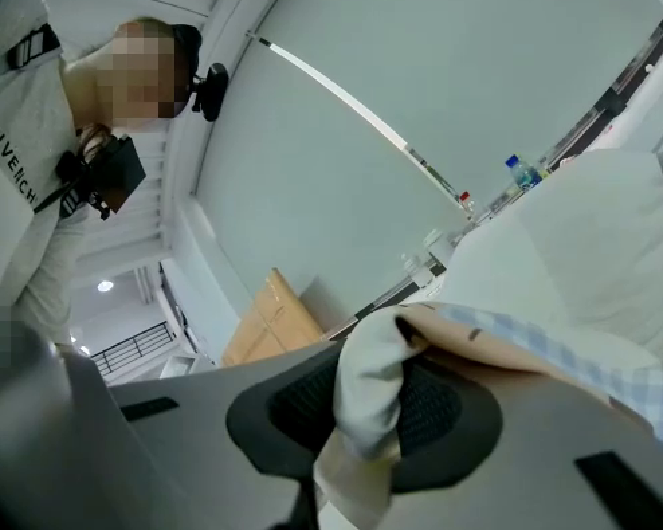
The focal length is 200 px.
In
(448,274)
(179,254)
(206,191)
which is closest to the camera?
(448,274)

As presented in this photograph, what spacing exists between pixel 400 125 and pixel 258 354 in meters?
2.02

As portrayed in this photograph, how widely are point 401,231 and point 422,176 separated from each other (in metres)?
0.28

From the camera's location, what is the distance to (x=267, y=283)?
1.32m

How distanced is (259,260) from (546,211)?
1817 mm

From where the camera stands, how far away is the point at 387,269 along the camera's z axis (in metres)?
1.05

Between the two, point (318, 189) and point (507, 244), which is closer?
point (507, 244)

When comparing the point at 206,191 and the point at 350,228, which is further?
the point at 206,191

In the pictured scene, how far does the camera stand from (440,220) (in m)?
0.81

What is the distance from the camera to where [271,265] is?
164.8 cm

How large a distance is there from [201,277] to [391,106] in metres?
2.43

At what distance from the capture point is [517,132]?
1.595 feet

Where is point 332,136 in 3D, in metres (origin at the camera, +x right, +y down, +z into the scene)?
(-0.014, -0.708, 0.975)

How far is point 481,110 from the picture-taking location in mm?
538

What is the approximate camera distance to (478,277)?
340 millimetres

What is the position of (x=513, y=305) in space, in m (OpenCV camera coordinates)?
(0.312, 0.082, 0.267)

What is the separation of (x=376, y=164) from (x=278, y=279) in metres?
0.87

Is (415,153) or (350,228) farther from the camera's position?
(350,228)

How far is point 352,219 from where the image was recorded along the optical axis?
3.531ft

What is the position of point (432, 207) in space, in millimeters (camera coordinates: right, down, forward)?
(457, -257, 807)

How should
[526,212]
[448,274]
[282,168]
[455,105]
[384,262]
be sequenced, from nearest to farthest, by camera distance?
[526,212]
[448,274]
[455,105]
[384,262]
[282,168]

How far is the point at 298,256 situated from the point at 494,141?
1320 mm

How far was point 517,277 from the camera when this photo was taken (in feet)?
0.87
